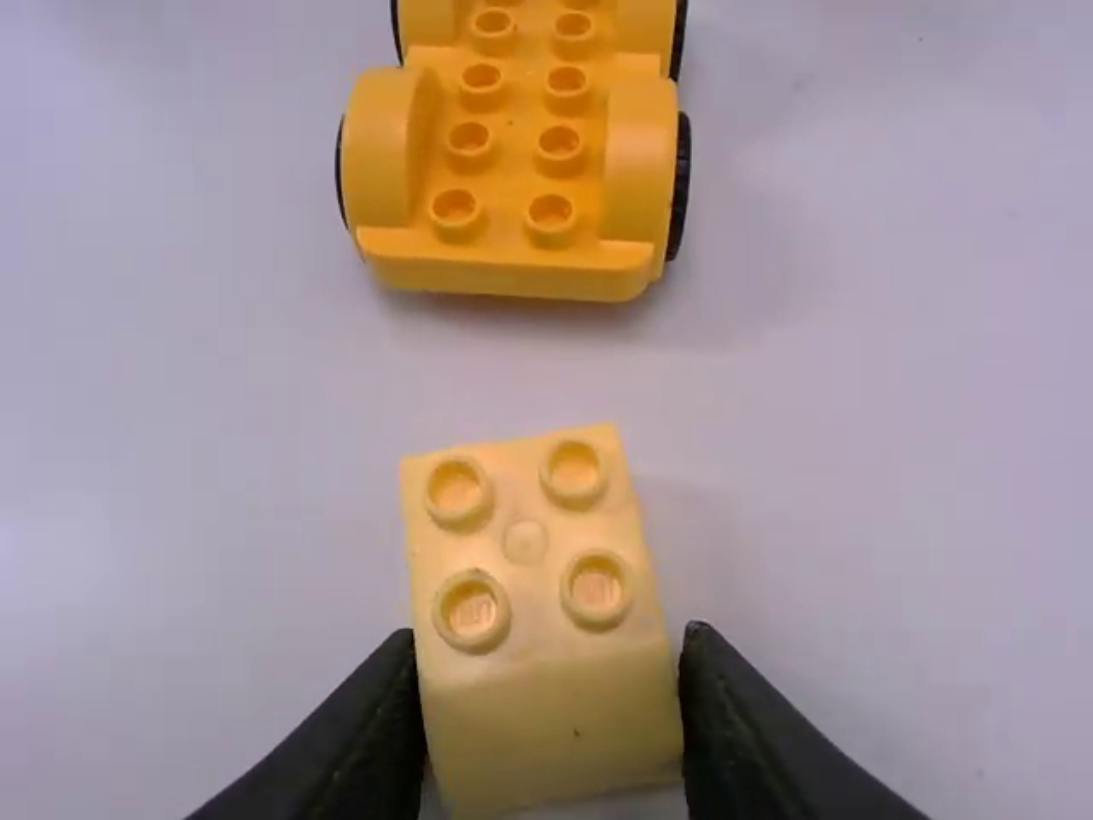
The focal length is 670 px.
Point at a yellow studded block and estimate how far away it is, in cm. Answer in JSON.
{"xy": [543, 656], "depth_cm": 8.1}
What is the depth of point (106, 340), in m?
0.131
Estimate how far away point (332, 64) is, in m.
0.164
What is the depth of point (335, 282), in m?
0.135
